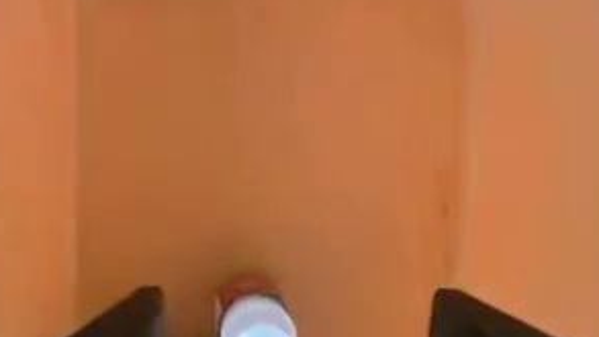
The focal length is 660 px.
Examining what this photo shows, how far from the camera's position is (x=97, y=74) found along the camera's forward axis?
17.4 cm

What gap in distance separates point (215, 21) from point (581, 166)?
0.111 m

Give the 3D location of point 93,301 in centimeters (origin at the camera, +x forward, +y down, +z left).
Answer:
(17.5, 3.6, 5.7)

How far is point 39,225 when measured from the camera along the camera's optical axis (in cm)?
17.2

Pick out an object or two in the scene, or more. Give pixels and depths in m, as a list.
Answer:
- orange tray (274,103): 0.182 m

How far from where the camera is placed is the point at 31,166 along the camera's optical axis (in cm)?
17.1

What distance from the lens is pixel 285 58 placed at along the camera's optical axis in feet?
0.599

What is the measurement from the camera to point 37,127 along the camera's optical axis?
0.171 meters

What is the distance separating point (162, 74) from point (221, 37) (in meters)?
0.019

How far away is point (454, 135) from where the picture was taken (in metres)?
0.191

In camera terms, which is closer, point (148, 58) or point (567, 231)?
point (148, 58)

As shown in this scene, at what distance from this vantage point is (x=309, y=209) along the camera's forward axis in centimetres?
18.5

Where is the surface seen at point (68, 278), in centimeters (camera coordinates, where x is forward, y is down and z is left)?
(17.3, 3.0, 6.3)

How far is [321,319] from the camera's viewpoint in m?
0.186

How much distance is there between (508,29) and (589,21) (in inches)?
0.94
